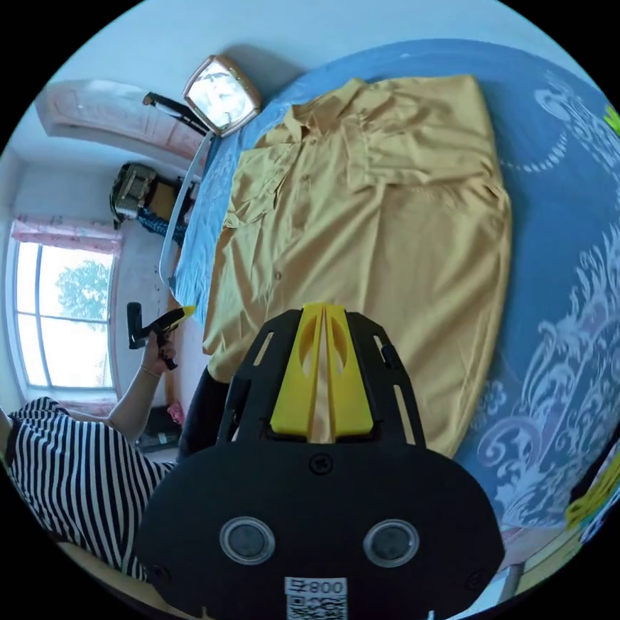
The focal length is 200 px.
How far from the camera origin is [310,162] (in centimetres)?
31.4

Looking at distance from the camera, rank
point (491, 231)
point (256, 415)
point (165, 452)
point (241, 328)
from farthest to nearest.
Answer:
point (165, 452) → point (241, 328) → point (491, 231) → point (256, 415)

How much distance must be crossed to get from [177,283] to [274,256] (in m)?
0.669

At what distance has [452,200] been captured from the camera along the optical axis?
16.9 centimetres

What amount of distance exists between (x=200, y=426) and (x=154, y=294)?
2.719m

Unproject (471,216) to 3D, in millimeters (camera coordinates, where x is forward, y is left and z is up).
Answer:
(156, -171, 102)

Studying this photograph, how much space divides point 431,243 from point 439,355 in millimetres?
119

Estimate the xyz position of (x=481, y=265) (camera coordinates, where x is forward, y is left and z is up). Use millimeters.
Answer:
(149, -169, 44)

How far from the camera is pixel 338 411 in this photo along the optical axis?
64 mm

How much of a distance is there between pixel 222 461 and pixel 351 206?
11.46 inches

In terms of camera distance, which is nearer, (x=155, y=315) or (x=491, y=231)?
(x=491, y=231)

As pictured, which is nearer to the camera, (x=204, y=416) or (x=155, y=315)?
(x=204, y=416)

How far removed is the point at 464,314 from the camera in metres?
0.159

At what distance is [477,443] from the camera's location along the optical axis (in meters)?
0.131

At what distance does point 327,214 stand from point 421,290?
17.8 centimetres

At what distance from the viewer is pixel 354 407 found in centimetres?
6.5

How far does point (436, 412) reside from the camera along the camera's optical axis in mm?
164

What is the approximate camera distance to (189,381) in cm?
224.8

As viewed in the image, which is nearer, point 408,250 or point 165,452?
point 408,250

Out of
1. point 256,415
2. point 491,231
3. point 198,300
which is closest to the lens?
point 256,415

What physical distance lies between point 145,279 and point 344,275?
2977 mm

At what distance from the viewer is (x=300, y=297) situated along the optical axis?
30.5 centimetres

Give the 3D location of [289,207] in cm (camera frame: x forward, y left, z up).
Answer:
(34.0, 4.0, 18.8)
